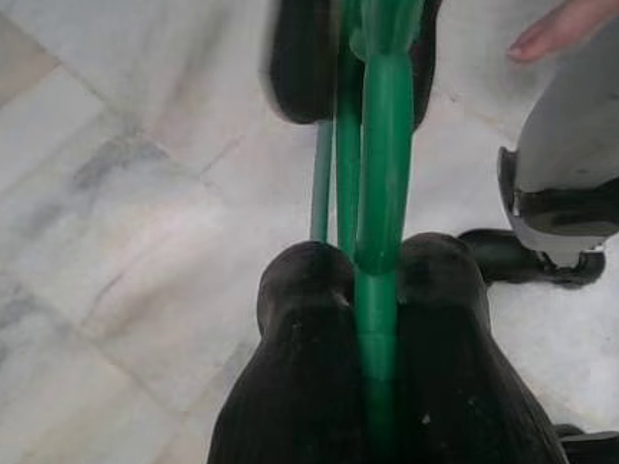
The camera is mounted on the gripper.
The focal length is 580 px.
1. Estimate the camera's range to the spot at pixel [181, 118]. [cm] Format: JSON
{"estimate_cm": 85.2}
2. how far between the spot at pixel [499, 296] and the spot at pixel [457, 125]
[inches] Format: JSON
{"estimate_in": 9.4}
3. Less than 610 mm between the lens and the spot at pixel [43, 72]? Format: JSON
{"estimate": false}
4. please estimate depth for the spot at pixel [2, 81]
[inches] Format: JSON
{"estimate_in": 35.9}
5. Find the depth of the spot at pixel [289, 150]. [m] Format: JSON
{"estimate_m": 0.820}
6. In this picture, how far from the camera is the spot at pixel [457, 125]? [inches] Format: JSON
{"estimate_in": 31.1}
